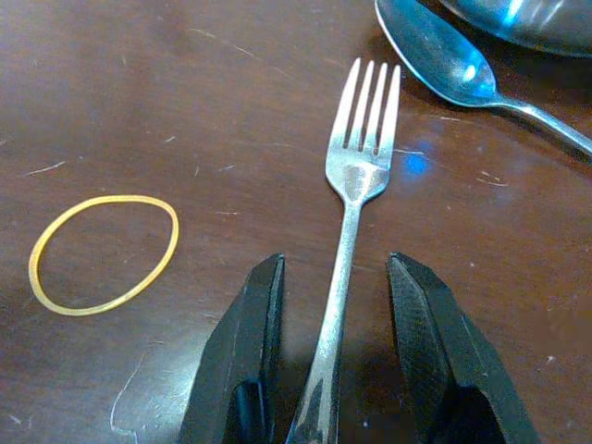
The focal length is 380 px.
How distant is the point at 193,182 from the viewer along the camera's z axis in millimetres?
127

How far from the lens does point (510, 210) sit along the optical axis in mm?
126

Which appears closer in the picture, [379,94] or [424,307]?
[424,307]

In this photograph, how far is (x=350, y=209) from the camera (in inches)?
4.58

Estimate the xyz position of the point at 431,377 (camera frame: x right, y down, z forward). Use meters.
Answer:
(0.026, 0.030, 0.071)

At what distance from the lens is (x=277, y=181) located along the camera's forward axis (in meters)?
0.127

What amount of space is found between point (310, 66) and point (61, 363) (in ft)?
0.447

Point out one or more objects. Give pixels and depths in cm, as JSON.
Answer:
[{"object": "fork", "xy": [357, 185], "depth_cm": 12.2}]

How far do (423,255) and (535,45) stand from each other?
89 mm

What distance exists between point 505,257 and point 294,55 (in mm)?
115

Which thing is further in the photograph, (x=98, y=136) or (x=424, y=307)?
(x=98, y=136)

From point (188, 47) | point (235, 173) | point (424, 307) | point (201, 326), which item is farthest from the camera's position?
point (188, 47)

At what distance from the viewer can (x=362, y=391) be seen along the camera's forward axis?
9.5 cm

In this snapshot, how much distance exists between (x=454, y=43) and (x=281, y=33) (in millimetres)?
75

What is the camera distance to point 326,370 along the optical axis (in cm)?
8.6

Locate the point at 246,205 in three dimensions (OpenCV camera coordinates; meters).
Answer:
(-0.016, -0.004, 0.122)

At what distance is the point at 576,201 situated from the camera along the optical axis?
128 mm

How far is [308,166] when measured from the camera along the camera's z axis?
0.130m
